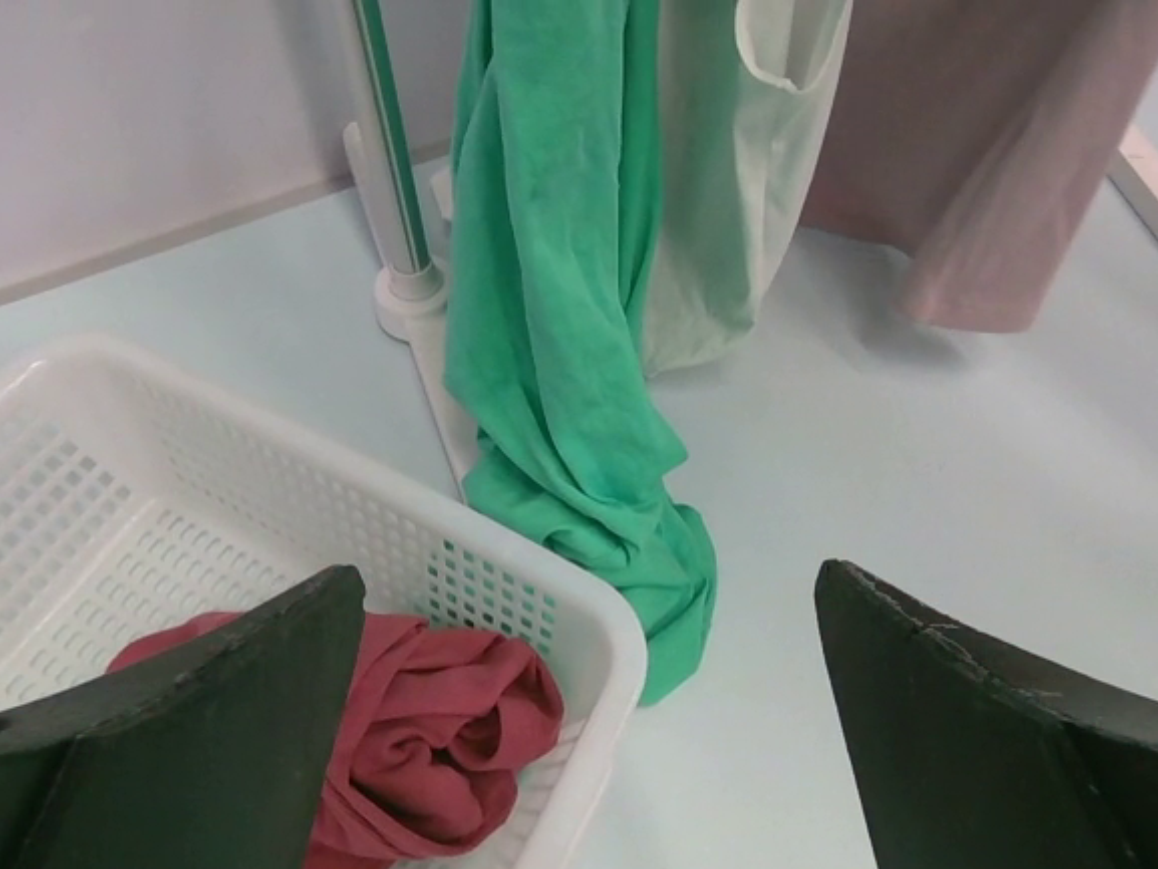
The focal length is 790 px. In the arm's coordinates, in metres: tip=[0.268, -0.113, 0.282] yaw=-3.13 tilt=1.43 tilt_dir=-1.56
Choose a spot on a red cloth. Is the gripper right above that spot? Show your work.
Red cloth: at (454, 707)
Going straight down, the gripper lands at: (594, 768)
Error right in the picture: about -0.059 m
Error up in the picture: about 0.029 m
Picture right, in the arm's axes = (cos(yaw), sin(yaw)) = (cos(-3.13), sin(-3.13)) = (-1.000, -0.012)
Picture up, in the arm's axes = (-sin(yaw), cos(yaw)) = (0.012, -1.000)
Move = error right * picture right + error up * picture up = -0.059 * (-1.000, -0.012) + 0.029 * (0.012, -1.000) = (0.059, -0.028) m
Goal = tip + move = (0.268, -0.113) + (0.059, -0.028) = (0.327, -0.141) m
Length of the move = sqrt(0.059^2 + (-0.028)^2) = 0.065 m
Lined up (within 0.02 m)? 0.065 >= 0.02, so no
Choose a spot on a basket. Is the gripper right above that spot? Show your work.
Basket: at (129, 500)
Going straight down, the gripper lands at: (594, 768)
Error right in the picture: about -0.267 m
Error up in the picture: about 0.164 m
Picture right, in the arm's axes = (cos(yaw), sin(yaw)) = (cos(-3.13), sin(-3.13)) = (-1.000, -0.012)
Picture up, in the arm's axes = (-sin(yaw), cos(yaw)) = (0.012, -1.000)
Move = error right * picture right + error up * picture up = -0.267 * (-1.000, -0.012) + 0.164 * (0.012, -1.000) = (0.269, -0.161) m
Goal = tip + move = (0.268, -0.113) + (0.269, -0.161) = (0.537, -0.274) m
Length of the move = sqrt(0.269^2 + (-0.161)^2) = 0.313 m
Lined up (within 0.02 m)? 0.313 >= 0.02, so no
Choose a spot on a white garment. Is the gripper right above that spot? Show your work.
White garment: at (747, 65)
Going straight down, the gripper lands at: (594, 768)
Error right in the picture: about 0.069 m
Error up in the picture: about 0.274 m
Picture right, in the arm's axes = (cos(yaw), sin(yaw)) = (cos(-3.13), sin(-3.13)) = (-1.000, -0.012)
Picture up, in the arm's axes = (-sin(yaw), cos(yaw)) = (0.012, -1.000)
Move = error right * picture right + error up * picture up = 0.069 * (-1.000, -0.012) + 0.274 * (0.012, -1.000) = (-0.066, -0.275) m
Goal = tip + move = (0.268, -0.113) + (-0.066, -0.275) = (0.202, -0.388) m
Length of the move = sqrt((-0.066)^2 + (-0.275)^2) = 0.283 m
Lined up (within 0.02 m)? 0.283 >= 0.02, so no
